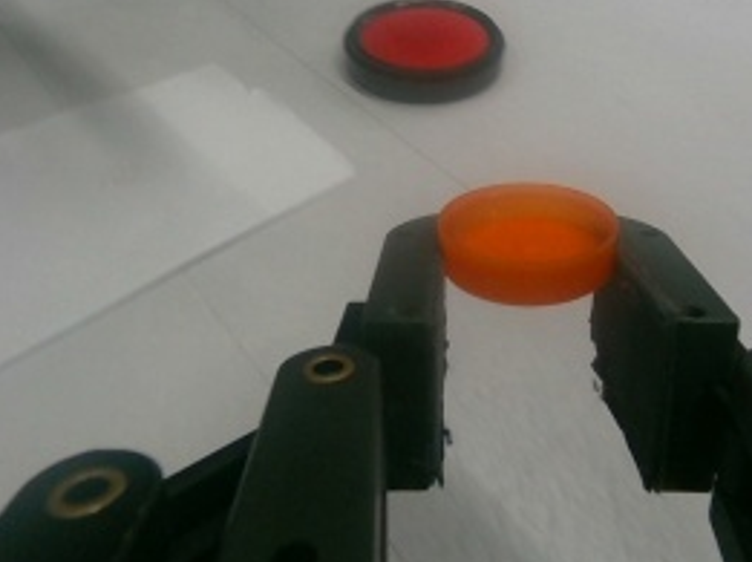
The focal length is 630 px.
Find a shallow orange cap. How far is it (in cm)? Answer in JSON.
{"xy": [528, 234], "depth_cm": 10.8}
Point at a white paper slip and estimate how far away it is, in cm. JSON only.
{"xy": [24, 226], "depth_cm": 19.8}
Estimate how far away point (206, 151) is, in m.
0.23
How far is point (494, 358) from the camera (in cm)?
17.2
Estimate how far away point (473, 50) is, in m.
0.26
